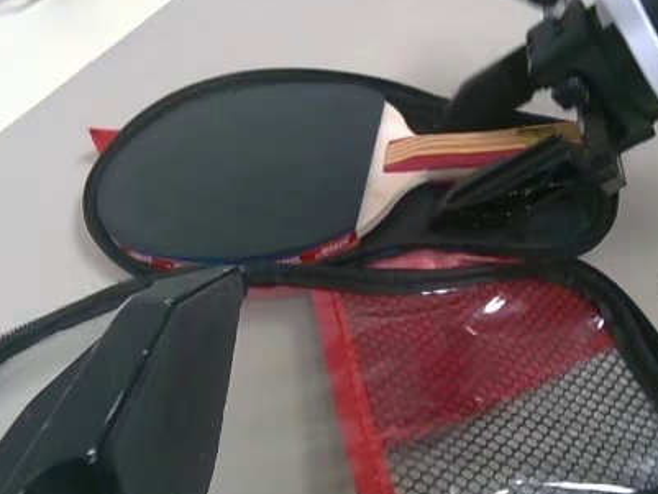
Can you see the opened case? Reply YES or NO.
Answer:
YES.
